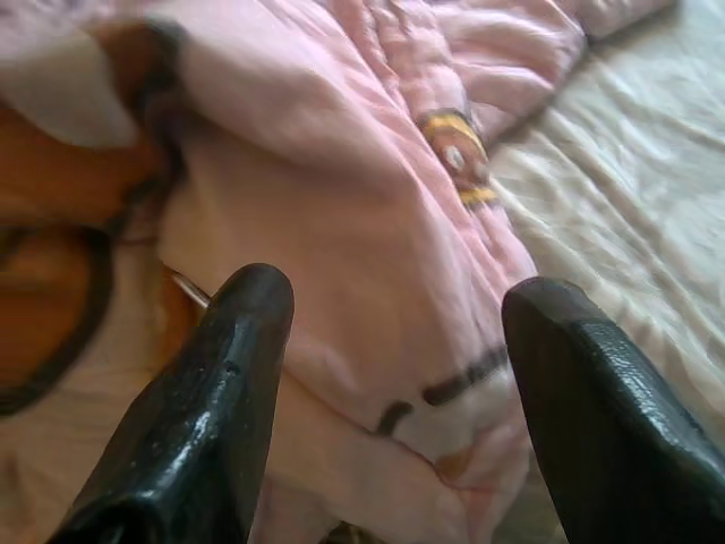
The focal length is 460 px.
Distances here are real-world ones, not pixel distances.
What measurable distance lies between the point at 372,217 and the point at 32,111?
0.108 m

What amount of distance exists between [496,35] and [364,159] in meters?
0.233

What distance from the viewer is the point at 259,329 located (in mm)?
76

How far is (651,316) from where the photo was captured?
0.269m

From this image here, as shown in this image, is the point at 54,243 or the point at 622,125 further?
the point at 622,125

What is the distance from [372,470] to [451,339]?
0.227 ft

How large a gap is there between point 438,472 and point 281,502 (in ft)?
0.246

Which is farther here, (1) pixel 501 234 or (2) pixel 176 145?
(1) pixel 501 234

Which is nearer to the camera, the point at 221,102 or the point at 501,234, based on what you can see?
the point at 221,102

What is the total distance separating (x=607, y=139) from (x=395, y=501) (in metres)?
0.303

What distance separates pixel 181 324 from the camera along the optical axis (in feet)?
0.544

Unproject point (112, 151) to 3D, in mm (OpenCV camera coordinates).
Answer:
(-80, -40, 147)

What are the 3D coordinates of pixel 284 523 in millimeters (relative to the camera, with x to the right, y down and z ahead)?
(-38, 125, 227)

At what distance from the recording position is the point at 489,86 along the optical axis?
0.998ft

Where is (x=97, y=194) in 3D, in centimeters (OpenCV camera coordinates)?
(-8.9, -2.7, 15.3)

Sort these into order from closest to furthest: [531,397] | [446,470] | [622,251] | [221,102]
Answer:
[531,397] → [221,102] → [446,470] → [622,251]

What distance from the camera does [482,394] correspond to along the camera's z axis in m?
0.189

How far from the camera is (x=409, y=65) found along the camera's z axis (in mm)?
282

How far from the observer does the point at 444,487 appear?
206mm

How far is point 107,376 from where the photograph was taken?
16.8 cm

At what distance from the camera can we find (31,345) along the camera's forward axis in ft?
0.532

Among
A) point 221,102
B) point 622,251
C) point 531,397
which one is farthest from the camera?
point 622,251

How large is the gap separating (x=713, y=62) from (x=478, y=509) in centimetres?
46.4
